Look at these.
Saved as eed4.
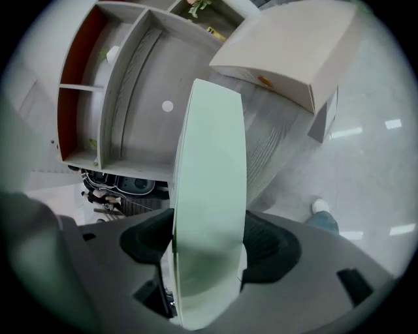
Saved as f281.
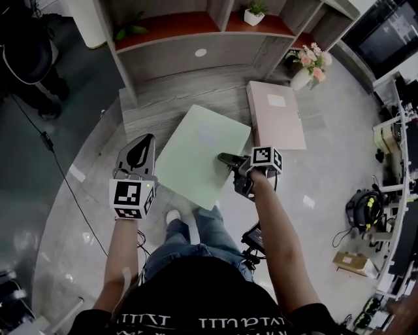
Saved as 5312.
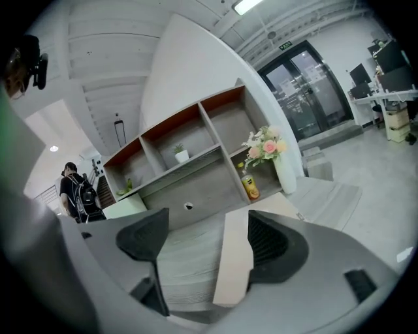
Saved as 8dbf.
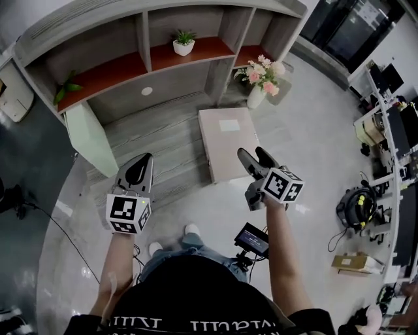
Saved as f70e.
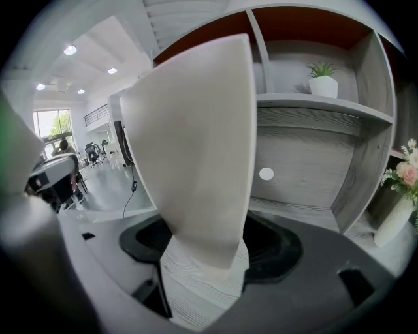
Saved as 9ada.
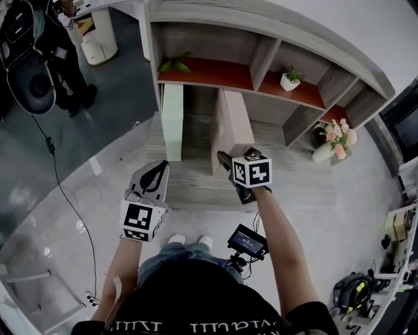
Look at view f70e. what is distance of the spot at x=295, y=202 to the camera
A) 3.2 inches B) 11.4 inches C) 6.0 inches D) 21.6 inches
B
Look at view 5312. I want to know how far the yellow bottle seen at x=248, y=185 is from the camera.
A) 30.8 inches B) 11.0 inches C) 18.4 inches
C
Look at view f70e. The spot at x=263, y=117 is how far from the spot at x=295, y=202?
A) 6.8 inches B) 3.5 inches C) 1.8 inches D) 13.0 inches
D
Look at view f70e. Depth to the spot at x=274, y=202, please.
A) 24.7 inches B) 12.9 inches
B
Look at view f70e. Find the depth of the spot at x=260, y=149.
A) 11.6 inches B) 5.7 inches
A
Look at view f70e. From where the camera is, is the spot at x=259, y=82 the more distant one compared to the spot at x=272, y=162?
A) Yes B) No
B
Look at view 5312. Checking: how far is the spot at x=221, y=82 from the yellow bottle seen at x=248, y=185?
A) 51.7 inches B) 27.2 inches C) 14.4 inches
B
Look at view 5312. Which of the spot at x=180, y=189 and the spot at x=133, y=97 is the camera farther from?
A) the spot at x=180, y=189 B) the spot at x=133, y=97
B
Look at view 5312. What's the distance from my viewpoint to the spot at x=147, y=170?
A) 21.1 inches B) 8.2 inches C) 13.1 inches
A
